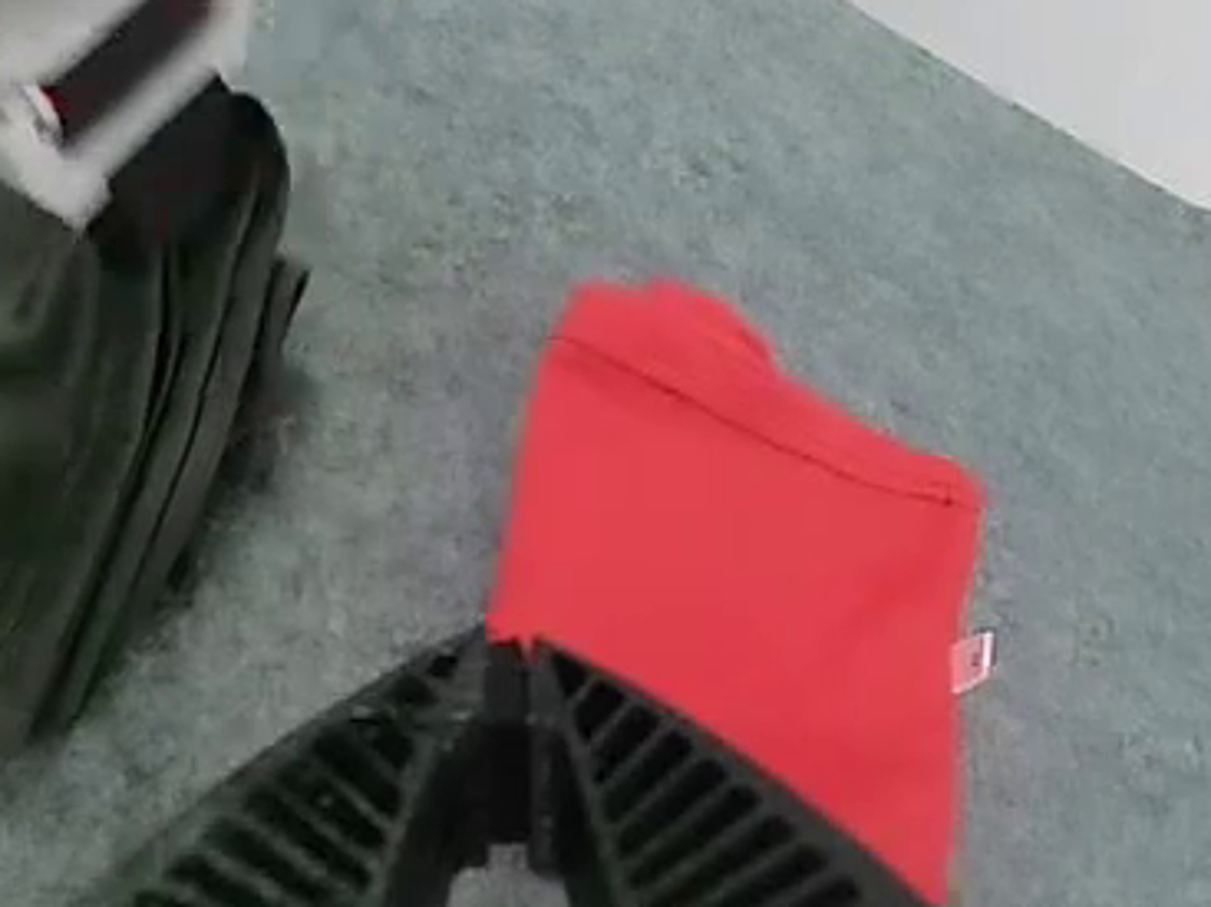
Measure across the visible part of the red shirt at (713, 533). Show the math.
True span ≈ 15.1 cm
Edge pixels: (525, 420), (969, 687)
Span in pixels = √((969 − 525)² + (687 − 420)²) = 518 px
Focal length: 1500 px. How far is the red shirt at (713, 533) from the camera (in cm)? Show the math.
Distance from the camera = focal length × true span / span in pixels = 1500 × 15.1 / 518 = 43.7 cm
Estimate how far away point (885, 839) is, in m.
0.400
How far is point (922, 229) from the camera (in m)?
0.595
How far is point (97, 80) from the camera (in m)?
0.225
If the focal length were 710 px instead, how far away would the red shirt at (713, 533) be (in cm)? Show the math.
Distance from the camera = focal length × true span / span in pixels = 710 × 15.1 / 518 = 20.7 cm
